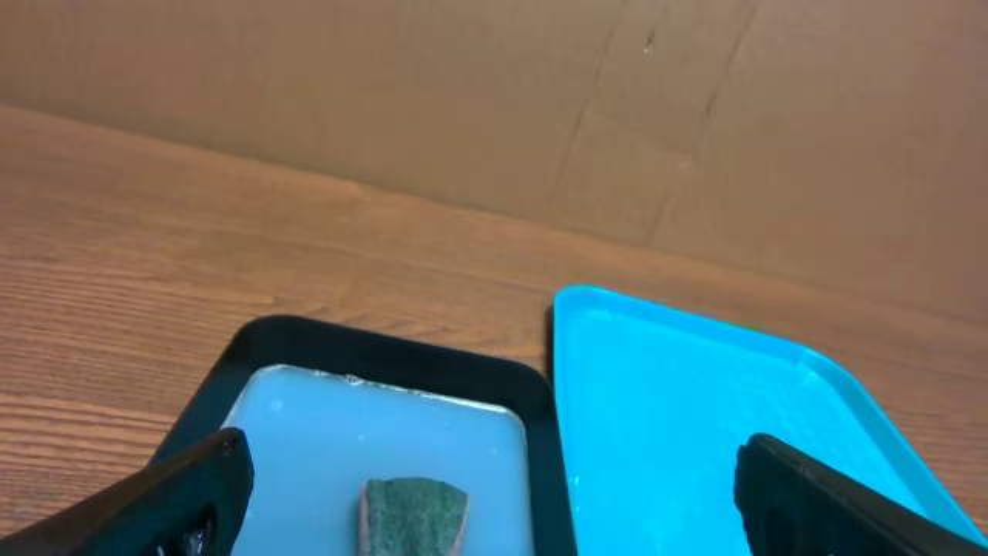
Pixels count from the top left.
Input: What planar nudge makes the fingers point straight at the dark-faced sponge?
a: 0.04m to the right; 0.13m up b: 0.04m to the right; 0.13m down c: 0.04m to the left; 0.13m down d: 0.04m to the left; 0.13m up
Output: c: 0.04m to the left; 0.13m down
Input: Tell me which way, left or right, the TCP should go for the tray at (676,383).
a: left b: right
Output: b: right
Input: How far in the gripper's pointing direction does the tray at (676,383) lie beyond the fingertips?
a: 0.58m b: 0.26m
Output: b: 0.26m
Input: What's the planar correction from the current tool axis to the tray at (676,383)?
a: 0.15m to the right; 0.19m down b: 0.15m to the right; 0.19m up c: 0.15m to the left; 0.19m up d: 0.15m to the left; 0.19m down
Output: a: 0.15m to the right; 0.19m down
